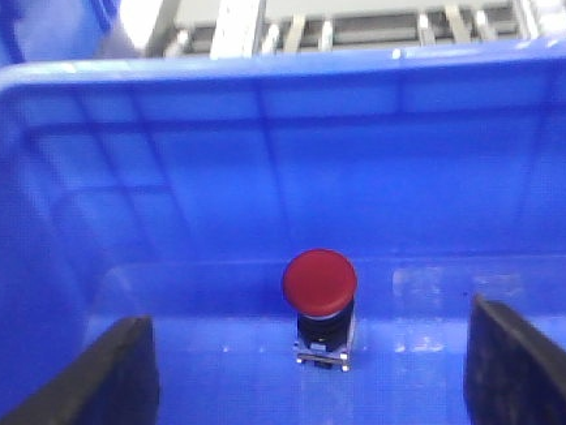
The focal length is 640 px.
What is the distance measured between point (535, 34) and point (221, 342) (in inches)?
15.72

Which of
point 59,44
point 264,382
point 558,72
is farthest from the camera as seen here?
point 59,44

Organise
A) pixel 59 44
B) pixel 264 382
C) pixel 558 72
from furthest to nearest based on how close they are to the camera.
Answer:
pixel 59 44 > pixel 264 382 > pixel 558 72

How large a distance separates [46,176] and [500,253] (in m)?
0.276

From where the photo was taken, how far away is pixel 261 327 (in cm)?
40.7

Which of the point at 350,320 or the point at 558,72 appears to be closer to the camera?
the point at 558,72

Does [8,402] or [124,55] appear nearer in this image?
[8,402]

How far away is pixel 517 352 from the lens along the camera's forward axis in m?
0.094

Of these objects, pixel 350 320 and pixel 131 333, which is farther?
pixel 350 320

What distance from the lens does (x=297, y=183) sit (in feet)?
1.198

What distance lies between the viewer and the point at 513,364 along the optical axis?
0.308ft

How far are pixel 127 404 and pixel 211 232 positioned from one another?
30.8 centimetres

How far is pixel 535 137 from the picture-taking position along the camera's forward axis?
12.82 inches

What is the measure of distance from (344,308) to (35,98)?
0.192 m

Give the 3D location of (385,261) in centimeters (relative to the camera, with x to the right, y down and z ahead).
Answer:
(6.7, 3.2, 41.8)

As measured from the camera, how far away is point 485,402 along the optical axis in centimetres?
10.7

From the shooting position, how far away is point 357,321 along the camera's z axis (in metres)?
0.401

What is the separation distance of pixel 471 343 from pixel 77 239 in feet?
1.085

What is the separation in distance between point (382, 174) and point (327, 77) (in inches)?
2.96

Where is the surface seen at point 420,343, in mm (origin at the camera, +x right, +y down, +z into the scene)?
(82, 78, 387)

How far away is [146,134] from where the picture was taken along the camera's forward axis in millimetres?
344

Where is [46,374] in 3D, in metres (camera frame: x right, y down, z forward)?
(-0.133, 0.091, 0.371)

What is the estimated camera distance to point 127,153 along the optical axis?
356 mm
